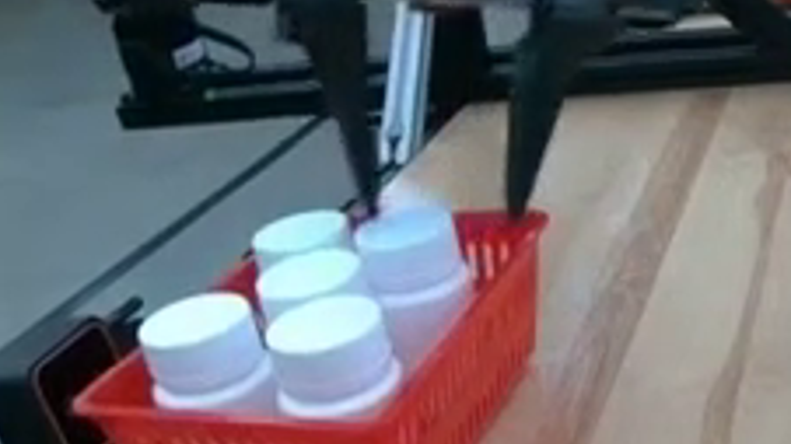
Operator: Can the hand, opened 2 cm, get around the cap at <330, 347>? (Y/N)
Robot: N
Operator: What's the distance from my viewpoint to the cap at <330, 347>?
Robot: around 0.330 m
